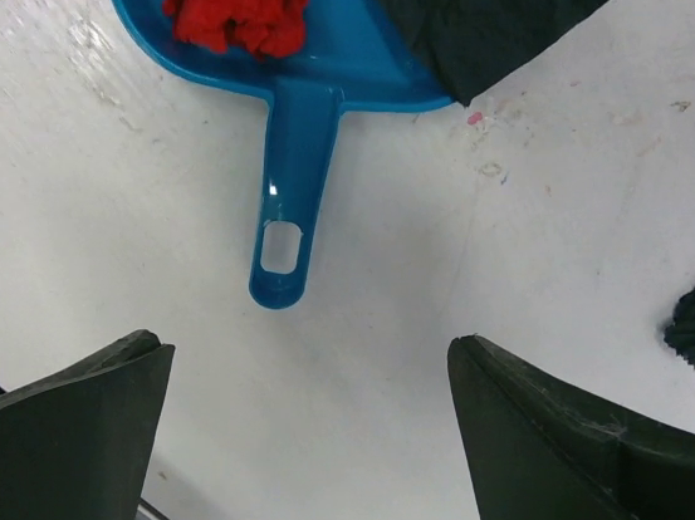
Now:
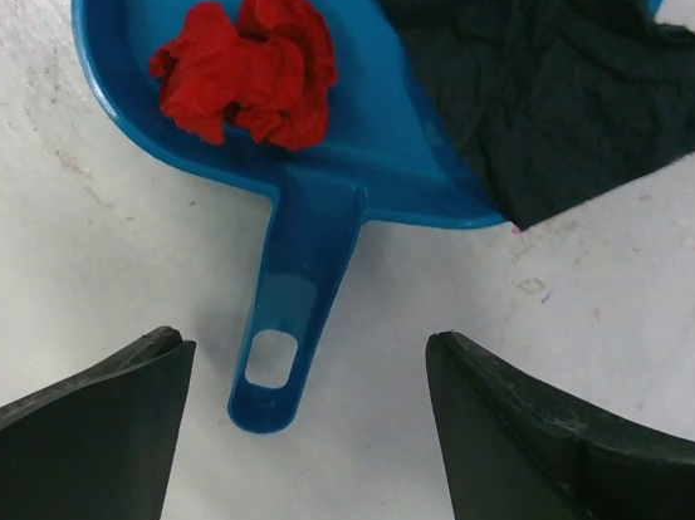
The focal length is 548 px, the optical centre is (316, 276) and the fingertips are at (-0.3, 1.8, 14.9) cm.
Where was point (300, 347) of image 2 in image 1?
[303, 235]
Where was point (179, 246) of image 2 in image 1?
[196, 161]
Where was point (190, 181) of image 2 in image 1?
[202, 102]
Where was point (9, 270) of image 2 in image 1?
[63, 194]
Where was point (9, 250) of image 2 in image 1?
[62, 176]
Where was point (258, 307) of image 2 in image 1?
[265, 202]
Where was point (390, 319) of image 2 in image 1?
[375, 206]
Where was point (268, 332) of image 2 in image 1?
[276, 223]
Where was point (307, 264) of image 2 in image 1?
[300, 165]
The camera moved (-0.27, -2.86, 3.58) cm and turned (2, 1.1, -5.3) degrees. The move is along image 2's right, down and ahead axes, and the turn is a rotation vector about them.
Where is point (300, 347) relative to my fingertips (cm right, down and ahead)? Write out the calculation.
In image 1: (303, 235)
Lens distortion: small
Corrected for the turn = (303, 235) rotated by (-2, -1.1, 5.3) degrees = (295, 253)
Shift in y = 253 - 347 = -94 px
Pixels from centre = 253 - 276 = -23 px
Depth = (focal length * move down - pixels from centre * move ahead) / shift = (548 * (-2.86) - (-23) * 3.58) / (-94) = (-1567.28 - (-82.34)) / (-94) = -1484.94 / (-94) = 15.8 cm
Right of the camera = (x - centre x) * depth / focal length = (300 - 316) * 15.8 / 548 = -0.5 cm
Down from the camera = (y - centre y) * depth / focal length = (347 - 276) * 15.8 / 548 = 2.0 cm
From the fingertips = (right, down, depth) - fingertips = (-0.5, 2.0, 15.8) - (-0.3, 1.8, 14.9) = (-0.2, 0.2, 0.9) cm
Between the fingers? yes
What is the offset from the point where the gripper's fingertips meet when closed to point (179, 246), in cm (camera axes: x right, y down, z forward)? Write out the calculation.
In image 1: (196, 161)
Lens distortion: small
Corrected for the turn = (196, 161) rotated by (-2, -1.1, 5.3) degrees = (196, 169)
Shift in y = 169 - 246 = -77 px
Pixels from centre = 169 - 276 = -107 px
Depth = (focal length * move down - pixels from centre * move ahead) / shift = (548 * (-2.86) - (-107) * 3.58) / (-77) = (-1567.28 - (-383.06)) / (-77) = -1184.22 / (-77) = 15.4 cm
Right of the camera = (x - centre x) * depth / focal length = (179 - 316) * 15.4 / 548 = -3.9 cm
Down from the camera = (y - centre y) * depth / focal length = (246 - 276) * 15.4 / 548 = -0.8 cm
From the fingertips = (right, down, depth) - fingertips = (-3.9, -0.8, 15.4) - (-0.3, 1.8, 14.9) = (-3.6, -2.6, 0.5) cm
Between the fingers? no
